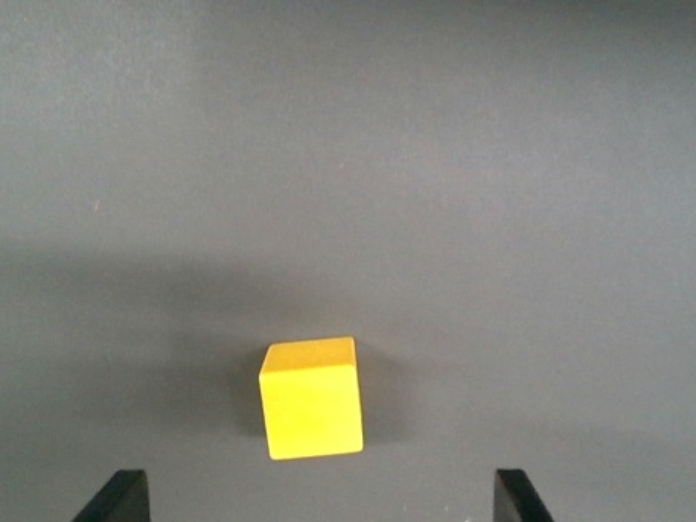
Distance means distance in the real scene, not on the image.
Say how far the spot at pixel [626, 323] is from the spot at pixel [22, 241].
roughly 358 mm

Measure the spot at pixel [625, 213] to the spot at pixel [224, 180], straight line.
Just about 230 mm.

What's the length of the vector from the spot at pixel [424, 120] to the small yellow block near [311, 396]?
Roughly 162 mm in a straight line.

